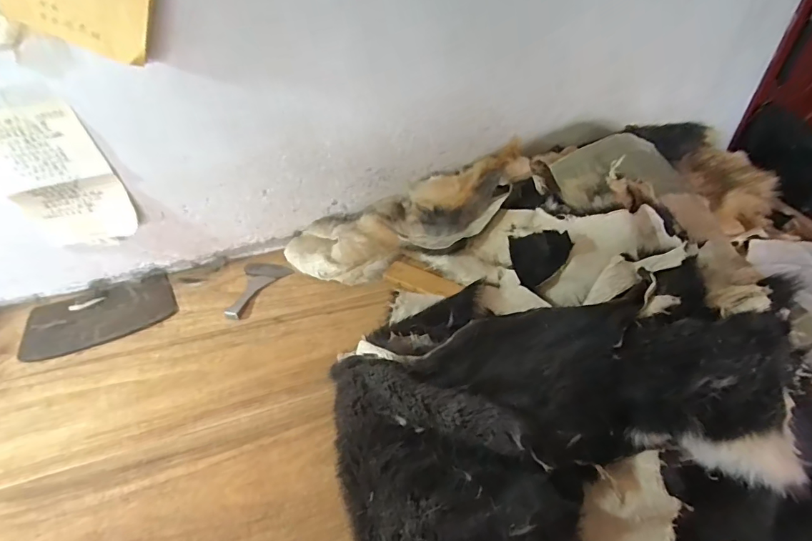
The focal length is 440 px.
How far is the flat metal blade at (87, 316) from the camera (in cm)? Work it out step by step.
Endpoints: (20, 342), (176, 297)
Actual size ≈ 26.3 cm
Apparent size = √((176 - 20)² + (342 - 297)²) = 162 px
Depth = focal length × actual size / apparent size = 440 × 26.3 / 162 = 71.4 cm
